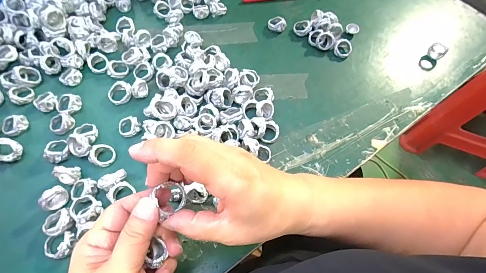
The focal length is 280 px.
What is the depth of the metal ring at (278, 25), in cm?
44.3
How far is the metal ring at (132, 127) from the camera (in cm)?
34.6
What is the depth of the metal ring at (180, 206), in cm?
22.2
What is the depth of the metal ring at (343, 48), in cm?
42.3
